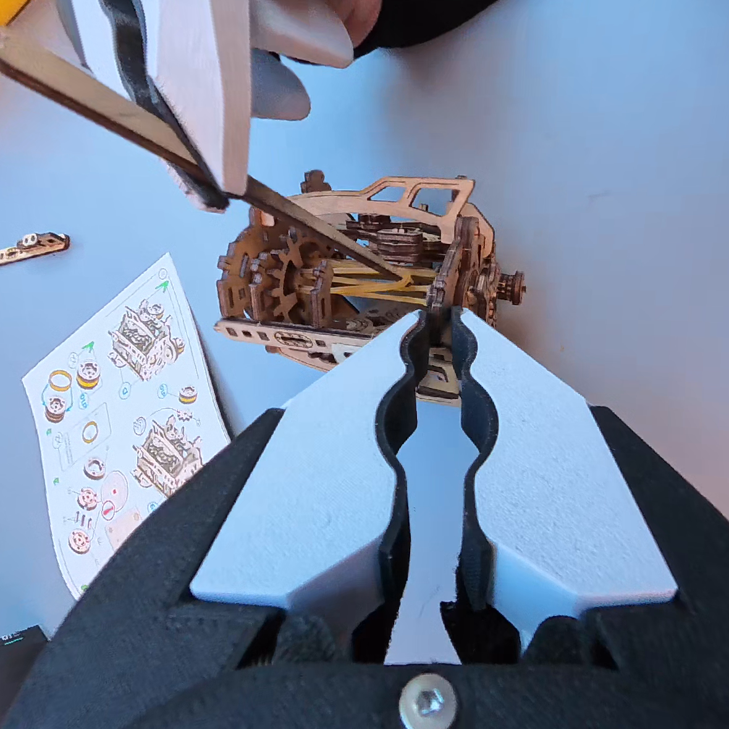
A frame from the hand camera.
point (36, 6) depth (from camera) - 0.397 m
depth to point (462, 312) - 0.126 m
how much farther point (304, 3) is than point (579, 577) - 0.079 m
